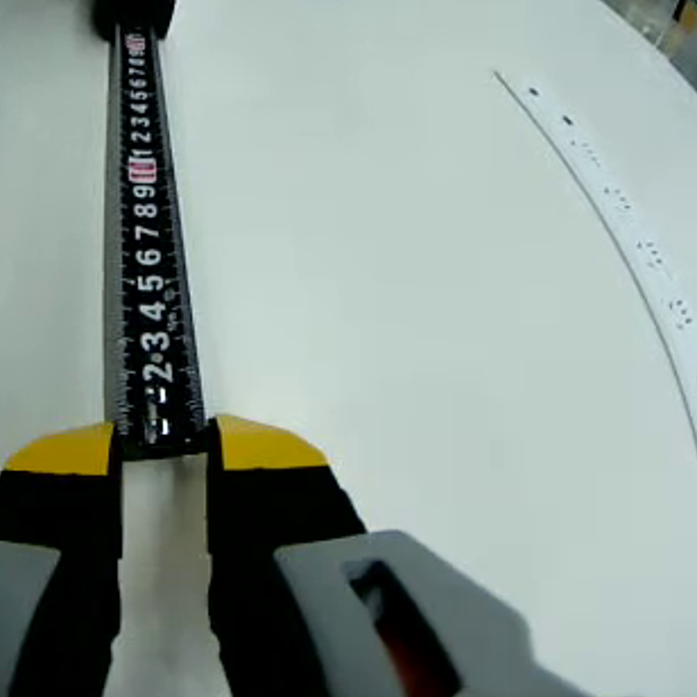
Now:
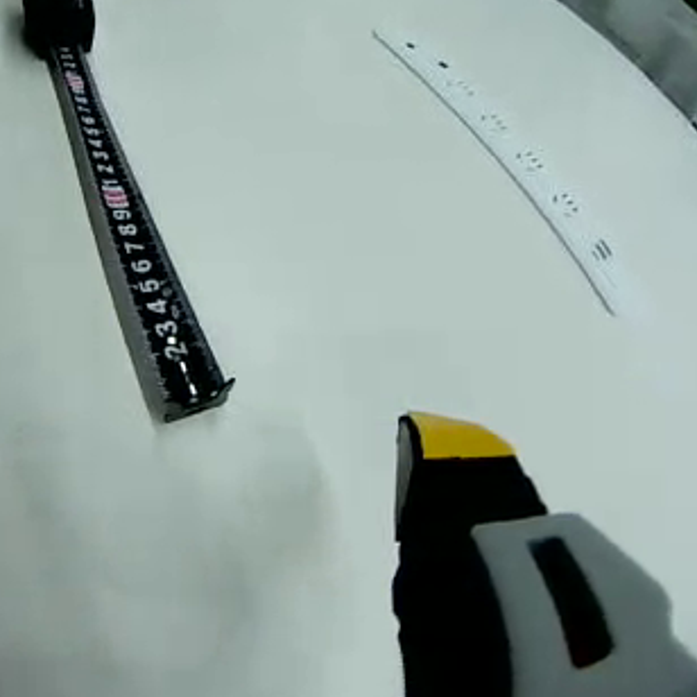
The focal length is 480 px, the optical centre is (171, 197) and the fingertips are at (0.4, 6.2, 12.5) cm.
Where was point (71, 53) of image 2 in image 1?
[141, 33]
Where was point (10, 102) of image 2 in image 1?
[63, 83]
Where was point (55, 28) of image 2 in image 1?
[129, 6]
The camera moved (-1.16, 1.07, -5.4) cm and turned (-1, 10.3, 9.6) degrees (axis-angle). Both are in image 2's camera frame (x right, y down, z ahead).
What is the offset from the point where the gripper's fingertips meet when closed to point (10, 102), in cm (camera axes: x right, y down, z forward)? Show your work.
In image 1: (63, 83)
Lens distortion: small
Corrected for the turn = (63, 83) rotated by (1, -10.3, -9.6) degrees = (-53, 95)
Shift in x = -53 - 10 = -63 px
Pixels from centre = -53 - 171 = -224 px
Depth = (focal length * move right - pixels from centre * move ahead) / shift = (480 * (-1.16) - (-224) * (-5.4)) / (-63) = (-556.8 - 1209.6) / (-63) = -1766.4 / (-63) = 28.0 cm
Right of the camera: about -10.0 cm
Down from the camera: about -5.8 cm
Offset = (right, down, depth) - fingertips = (-10.0, -5.8, 28.0) - (0.4, 6.2, 12.5) = (-10.4, -12.0, 15.5) cm
Is that point where the fingertips would close? no
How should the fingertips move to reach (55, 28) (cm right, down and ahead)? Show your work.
In image 1: (129, 6)
Lens distortion: too large to triangulate
Depth: about 29.3 cm
Right of the camera: about -7.6 cm
Down from the camera: about -11.1 cm
Offset = (right, down, depth) - fingertips = (-7.6, -11.1, 29.3) - (0.4, 6.2, 12.5) = (-8.0, -17.3, 16.8) cm
Is that point where the fingertips would close? no
